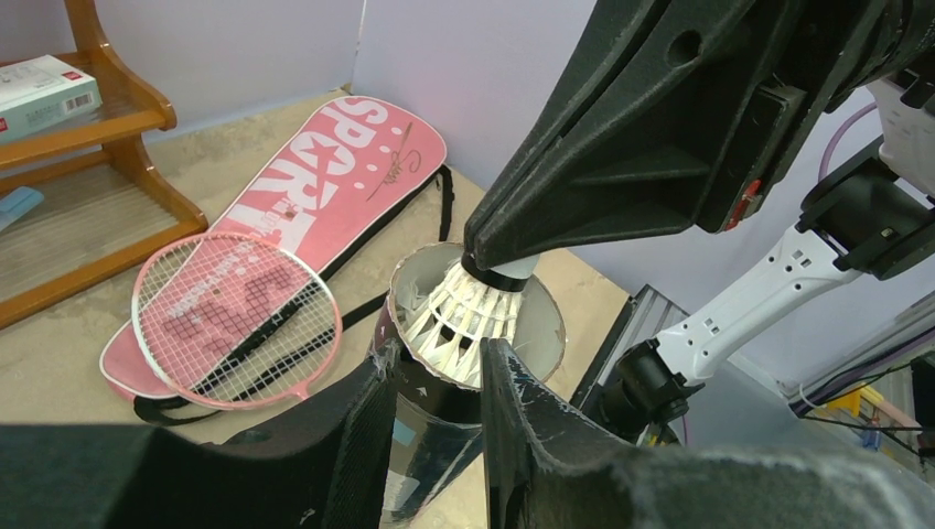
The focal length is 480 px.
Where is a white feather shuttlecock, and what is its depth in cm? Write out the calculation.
Position in the image: (469, 311)
Edge pixels: (431, 365), (484, 283)
Span in the image = √((484 - 431)² + (365 - 283)²) = 98 px
True span ≈ 3.2 cm
Depth = focal length · true span / span in the image = 480 · 3.2 / 98 = 15.7 cm
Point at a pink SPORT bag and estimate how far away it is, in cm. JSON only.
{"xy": [362, 157], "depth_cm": 79.8}
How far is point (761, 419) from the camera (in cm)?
72.8
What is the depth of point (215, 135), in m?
0.752
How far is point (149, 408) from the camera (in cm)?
44.8
